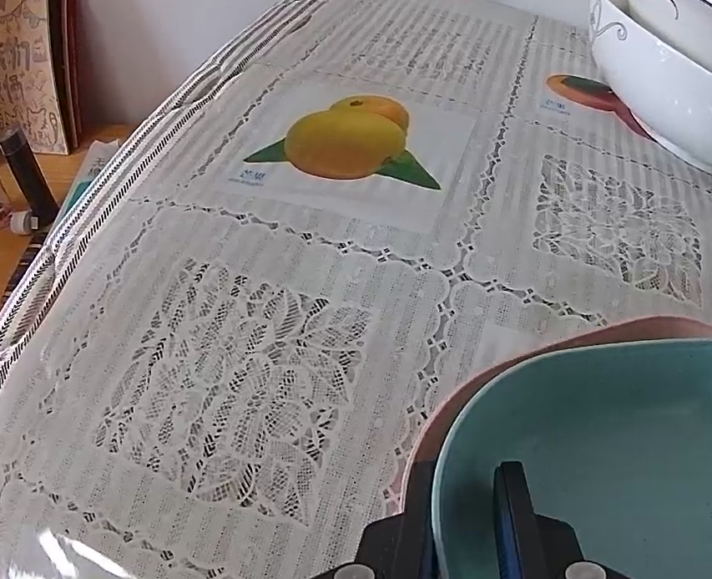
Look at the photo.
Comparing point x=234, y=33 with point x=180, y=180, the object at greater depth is point x=234, y=33.
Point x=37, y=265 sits 20 cm from the camera.
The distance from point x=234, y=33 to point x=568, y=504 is 49 cm.
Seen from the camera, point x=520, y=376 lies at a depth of 12 cm.
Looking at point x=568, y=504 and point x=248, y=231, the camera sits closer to point x=568, y=504.
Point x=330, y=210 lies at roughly 21 cm from the camera.
